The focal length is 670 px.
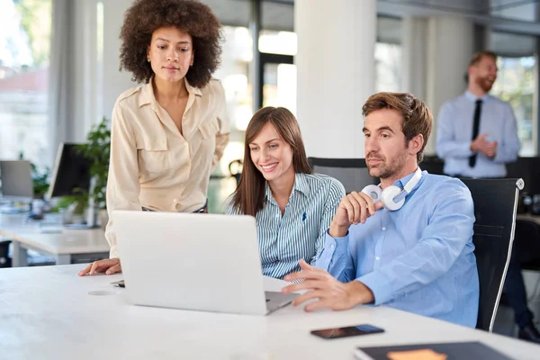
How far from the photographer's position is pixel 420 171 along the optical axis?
207cm

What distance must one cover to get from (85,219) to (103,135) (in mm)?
715

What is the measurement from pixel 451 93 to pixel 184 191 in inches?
313

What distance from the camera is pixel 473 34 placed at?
10.4 m

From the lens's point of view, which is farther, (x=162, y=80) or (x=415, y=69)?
(x=415, y=69)

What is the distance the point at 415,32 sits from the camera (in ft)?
33.6

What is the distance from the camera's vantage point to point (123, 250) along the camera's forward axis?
1.61 m

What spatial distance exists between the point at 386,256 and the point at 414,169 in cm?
30

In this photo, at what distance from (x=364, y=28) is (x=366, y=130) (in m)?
2.72

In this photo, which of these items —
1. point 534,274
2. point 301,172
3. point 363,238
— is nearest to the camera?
point 363,238

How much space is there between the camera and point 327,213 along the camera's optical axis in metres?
2.37

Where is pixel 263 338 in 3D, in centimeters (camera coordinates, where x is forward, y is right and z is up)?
(135, -1, -32)

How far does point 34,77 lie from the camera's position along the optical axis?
8.08m

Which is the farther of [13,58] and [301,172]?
[13,58]

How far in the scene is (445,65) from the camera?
33.1 feet

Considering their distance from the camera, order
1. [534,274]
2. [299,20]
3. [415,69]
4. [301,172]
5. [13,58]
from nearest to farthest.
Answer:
[301,172] < [299,20] < [534,274] < [13,58] < [415,69]

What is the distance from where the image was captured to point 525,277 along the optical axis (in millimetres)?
6281

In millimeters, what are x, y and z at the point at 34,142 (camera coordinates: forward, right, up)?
(8156, -2849, 452)

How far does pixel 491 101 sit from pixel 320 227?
330cm

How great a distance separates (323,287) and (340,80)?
3260mm

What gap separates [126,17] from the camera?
3000 millimetres

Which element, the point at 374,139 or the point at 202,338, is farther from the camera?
the point at 374,139

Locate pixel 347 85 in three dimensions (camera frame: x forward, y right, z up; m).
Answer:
(4.65, 0.54, 0.65)
